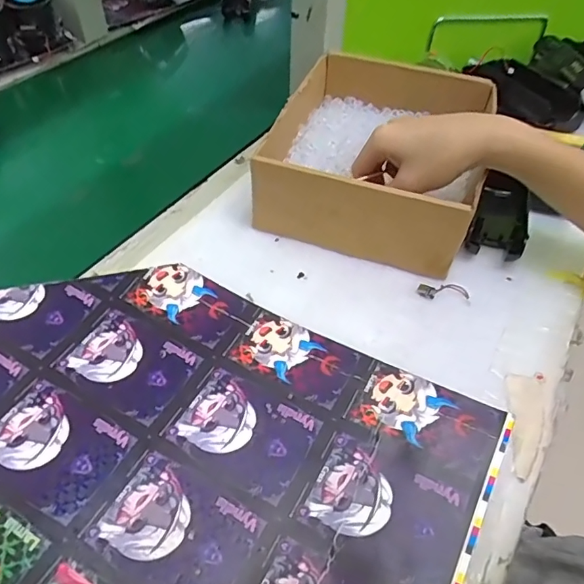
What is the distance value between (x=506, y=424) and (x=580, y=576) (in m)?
0.205

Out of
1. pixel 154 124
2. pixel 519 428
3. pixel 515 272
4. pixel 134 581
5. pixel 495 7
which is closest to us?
pixel 134 581

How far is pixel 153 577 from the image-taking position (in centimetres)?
25.0

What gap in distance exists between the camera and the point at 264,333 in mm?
347

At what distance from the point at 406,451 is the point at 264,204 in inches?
8.63

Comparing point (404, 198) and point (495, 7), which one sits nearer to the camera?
point (404, 198)

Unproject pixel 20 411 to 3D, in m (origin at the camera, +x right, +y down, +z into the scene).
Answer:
(-0.167, 0.074, 0.304)

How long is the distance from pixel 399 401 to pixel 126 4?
74.0 cm

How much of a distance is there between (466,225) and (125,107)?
61.9cm

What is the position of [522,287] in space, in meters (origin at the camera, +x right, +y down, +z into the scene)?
(0.181, -0.004, 0.386)

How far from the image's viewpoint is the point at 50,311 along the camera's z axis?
1.154ft

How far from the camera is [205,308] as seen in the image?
359 mm

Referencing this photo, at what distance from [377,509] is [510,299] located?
195 millimetres

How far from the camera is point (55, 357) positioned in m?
0.329

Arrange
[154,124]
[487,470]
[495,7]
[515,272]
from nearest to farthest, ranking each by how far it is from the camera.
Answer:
[487,470], [515,272], [495,7], [154,124]

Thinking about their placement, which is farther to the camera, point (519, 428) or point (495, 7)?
point (495, 7)

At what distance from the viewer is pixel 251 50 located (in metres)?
0.795

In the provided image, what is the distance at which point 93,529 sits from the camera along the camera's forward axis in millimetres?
264

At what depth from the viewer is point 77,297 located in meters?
0.358

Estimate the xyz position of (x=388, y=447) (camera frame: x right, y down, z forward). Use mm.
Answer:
(57, 92, 293)

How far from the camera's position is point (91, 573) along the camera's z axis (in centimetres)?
24.9

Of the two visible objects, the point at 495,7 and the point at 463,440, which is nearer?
the point at 463,440

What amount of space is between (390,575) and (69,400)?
214mm
